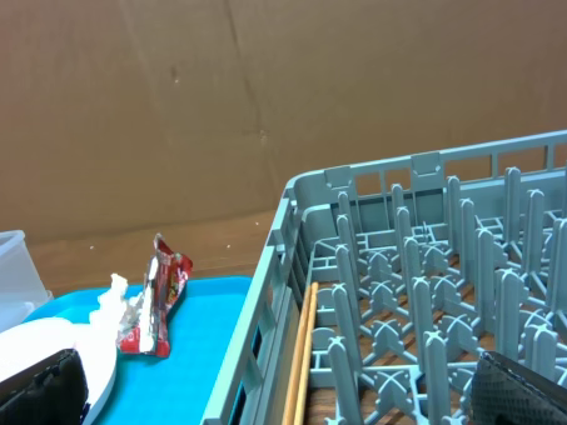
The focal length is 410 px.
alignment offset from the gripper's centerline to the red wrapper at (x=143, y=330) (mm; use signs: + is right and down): [-128, 181]
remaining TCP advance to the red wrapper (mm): 234
